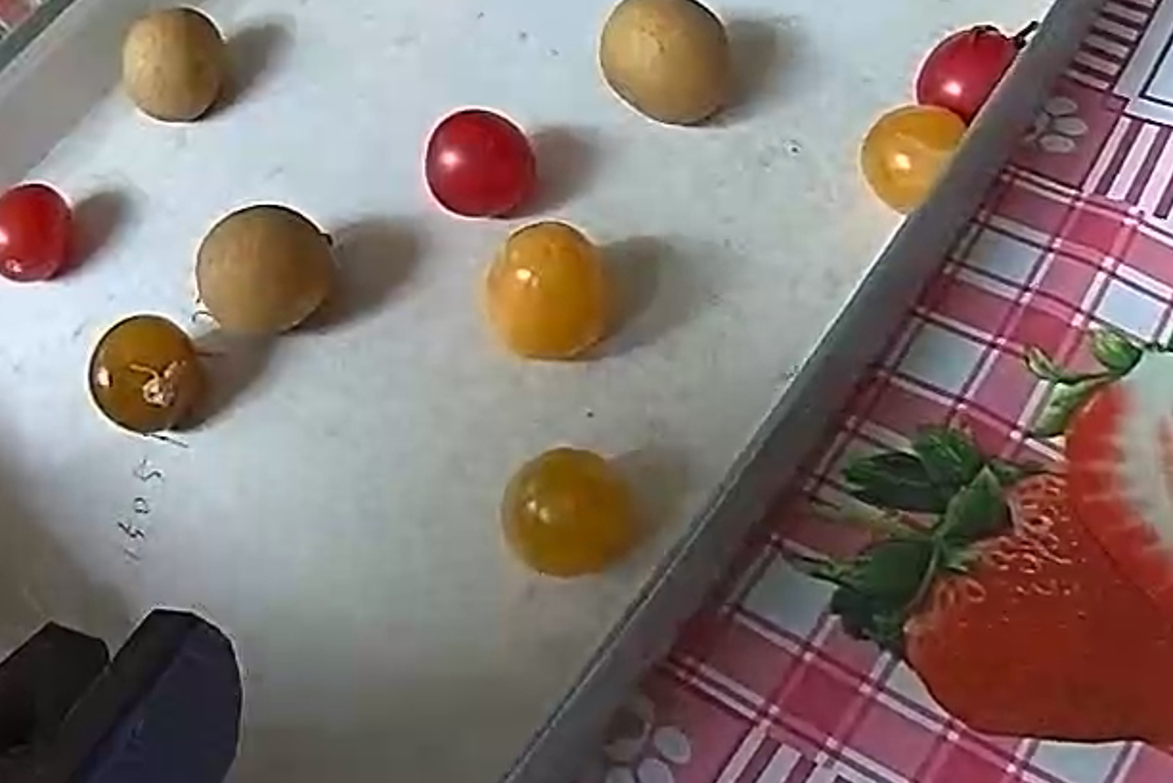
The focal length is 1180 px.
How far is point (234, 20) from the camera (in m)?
0.281
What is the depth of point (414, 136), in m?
0.250
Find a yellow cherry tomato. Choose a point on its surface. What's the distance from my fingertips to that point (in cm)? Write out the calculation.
Where the fingertips would meet: pixel (735, 612), depth ≈ 12.9 cm
Yellow cherry tomato: pixel (569, 514), depth ≈ 18.3 cm
Ahead = object depth − fingertip depth = 18.3 − 12.9 = 5.4 cm
Right of the fingertips ≈ -2.6 cm
Down from the fingertips ≈ -0.1 cm
Total distance = √(ahead² + right² + down²) = √(5.4² + (-2.6)² + (-0.1)²) = 6.0 cm
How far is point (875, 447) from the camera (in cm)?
20.5
